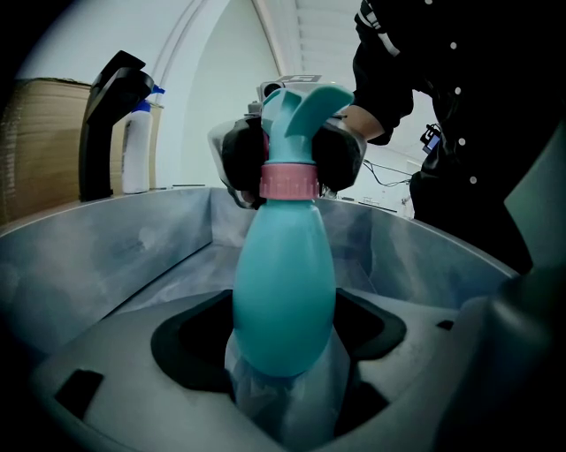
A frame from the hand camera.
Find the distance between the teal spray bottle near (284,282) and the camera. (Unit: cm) The teal spray bottle near (284,282) sits about 5.9 cm away.
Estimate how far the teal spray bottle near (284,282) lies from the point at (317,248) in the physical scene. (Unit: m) That's roughly 0.023 m.
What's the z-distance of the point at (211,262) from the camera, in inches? Around 9.0 in.
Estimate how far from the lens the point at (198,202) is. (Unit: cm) 23.6 cm from the camera.
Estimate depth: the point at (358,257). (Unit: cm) It's roughly 27.0 cm from the lens.
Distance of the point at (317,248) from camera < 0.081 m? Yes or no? yes
